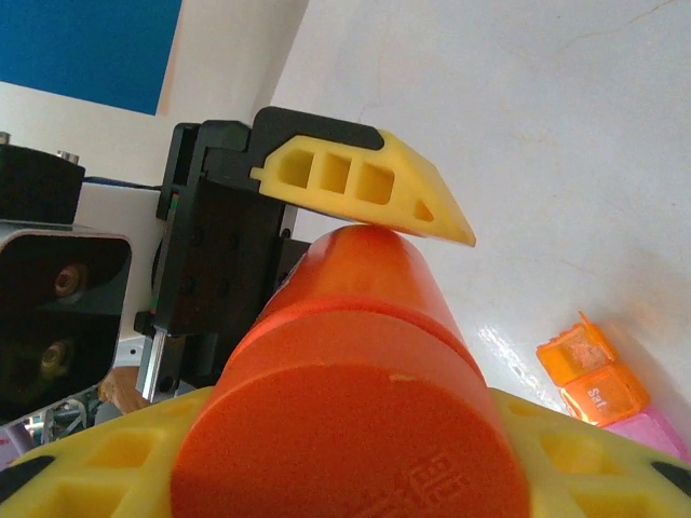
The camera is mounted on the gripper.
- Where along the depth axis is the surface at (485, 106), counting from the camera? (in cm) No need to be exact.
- About 34 cm.
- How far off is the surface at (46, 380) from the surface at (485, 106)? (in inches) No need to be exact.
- ~13 in
